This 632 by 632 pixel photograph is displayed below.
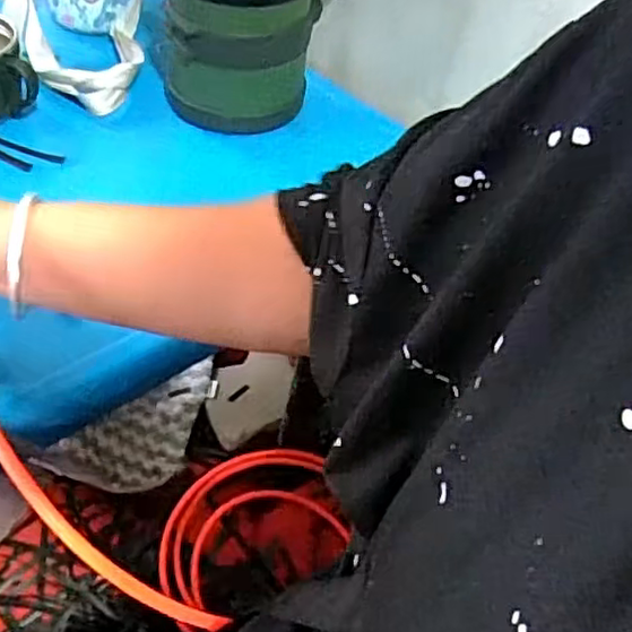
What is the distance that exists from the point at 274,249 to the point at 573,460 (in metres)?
0.22

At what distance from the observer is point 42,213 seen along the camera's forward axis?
0.37 metres

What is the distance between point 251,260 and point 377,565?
0.577 ft

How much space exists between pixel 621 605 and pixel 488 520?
0.05 m

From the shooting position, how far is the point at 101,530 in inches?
37.41

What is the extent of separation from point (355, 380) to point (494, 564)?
0.484 ft

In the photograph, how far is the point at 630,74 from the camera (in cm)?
19.9

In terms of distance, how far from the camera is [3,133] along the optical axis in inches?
26.27

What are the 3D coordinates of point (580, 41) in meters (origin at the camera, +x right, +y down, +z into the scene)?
(0.080, -0.086, 0.220)

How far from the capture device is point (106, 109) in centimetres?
70.0

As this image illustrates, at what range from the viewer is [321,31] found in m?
0.78

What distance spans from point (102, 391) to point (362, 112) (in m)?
0.41

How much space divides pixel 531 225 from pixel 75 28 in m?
0.76

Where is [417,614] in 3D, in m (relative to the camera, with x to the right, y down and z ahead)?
(0.028, 0.088, 0.227)

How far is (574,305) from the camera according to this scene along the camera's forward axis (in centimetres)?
20.8

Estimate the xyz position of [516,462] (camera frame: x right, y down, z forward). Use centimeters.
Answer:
(5.5, 4.0, 21.3)

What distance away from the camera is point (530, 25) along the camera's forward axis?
2.190ft

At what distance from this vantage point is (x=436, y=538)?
23.2 centimetres
